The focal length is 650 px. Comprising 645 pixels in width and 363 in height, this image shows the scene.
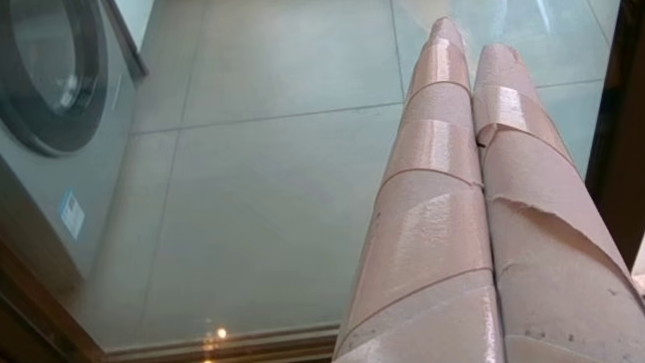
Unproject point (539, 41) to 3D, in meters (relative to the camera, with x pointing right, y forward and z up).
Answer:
(0.217, 0.620, 0.139)

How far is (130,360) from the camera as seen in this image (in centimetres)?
116.7

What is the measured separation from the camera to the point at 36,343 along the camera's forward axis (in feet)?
3.35

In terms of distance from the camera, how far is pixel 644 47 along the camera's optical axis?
60.0cm

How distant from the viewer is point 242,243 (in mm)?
911

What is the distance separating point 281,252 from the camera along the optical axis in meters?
0.92

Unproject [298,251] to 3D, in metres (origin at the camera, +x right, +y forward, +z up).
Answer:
(-0.031, 0.921, -0.096)

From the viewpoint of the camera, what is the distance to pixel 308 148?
76.4 cm

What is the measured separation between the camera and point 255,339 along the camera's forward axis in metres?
1.13

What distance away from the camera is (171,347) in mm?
1149

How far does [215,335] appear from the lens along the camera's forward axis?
3.670 ft

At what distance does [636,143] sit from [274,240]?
1.582ft

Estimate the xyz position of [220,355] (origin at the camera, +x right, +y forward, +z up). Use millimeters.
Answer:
(-169, 1160, -293)
